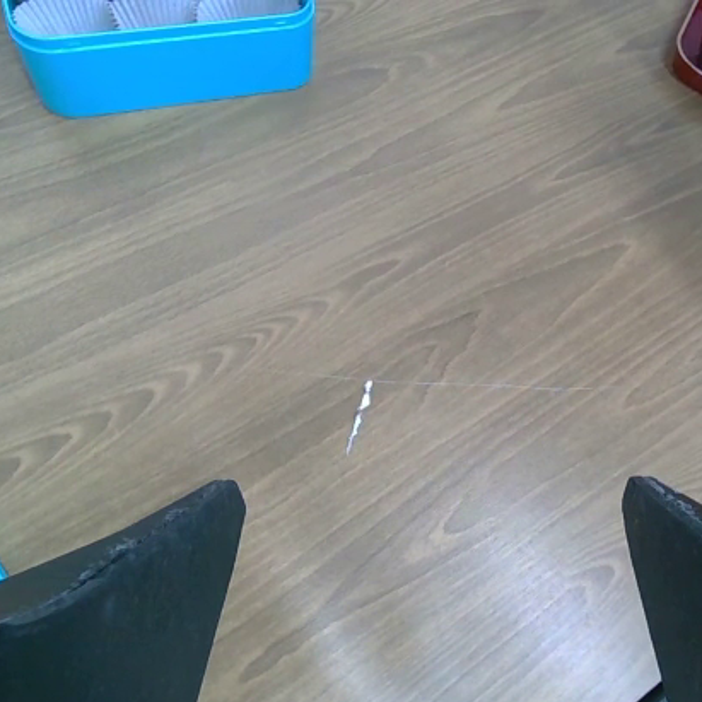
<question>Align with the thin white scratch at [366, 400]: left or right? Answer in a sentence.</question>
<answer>Relative to the gripper, the thin white scratch at [366, 400] is on the left.</answer>
